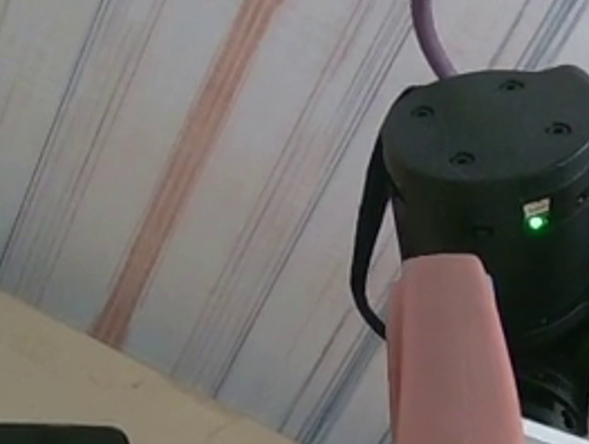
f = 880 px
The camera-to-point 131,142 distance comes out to thirty-two inches.
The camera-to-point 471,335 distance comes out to four inches.
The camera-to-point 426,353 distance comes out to four inches.
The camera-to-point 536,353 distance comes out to nine inches.
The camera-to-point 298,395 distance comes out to thirty-four inches.
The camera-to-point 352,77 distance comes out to thirty inches.
